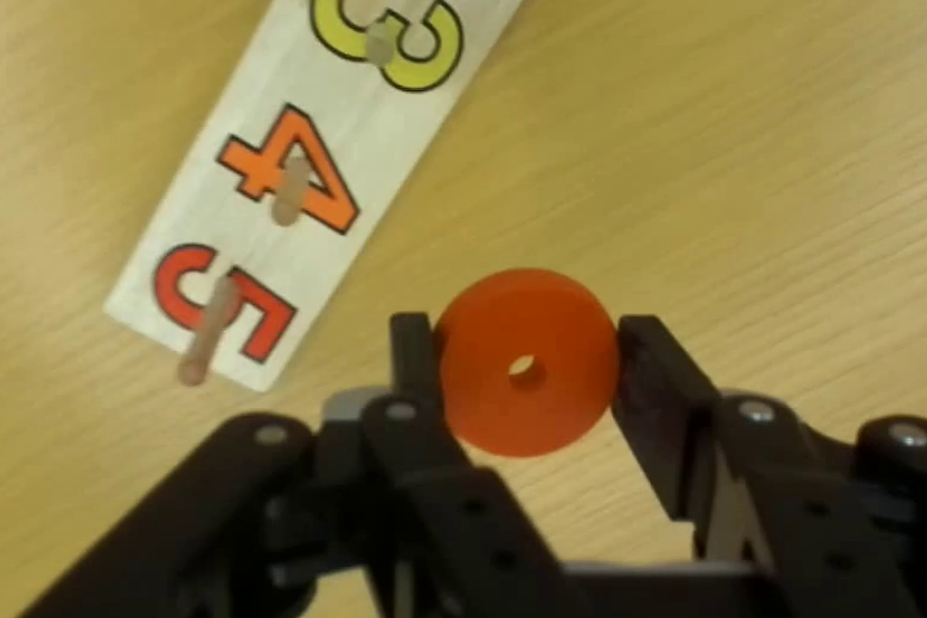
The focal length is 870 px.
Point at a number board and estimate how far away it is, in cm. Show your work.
Pixel: (349, 95)
Edge pixels: (271, 1), (449, 115)
Size in pixels = sqrt((449 - 271)^2 + (115 - 1)^2) = 211 px
Real size: about 5.4 cm
Distance from the camera = focal length * real size / size in pixels = 870 * 5.4 / 211 = 22.3 cm
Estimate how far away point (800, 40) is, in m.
0.238
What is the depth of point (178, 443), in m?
0.279
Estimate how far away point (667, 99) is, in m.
0.243
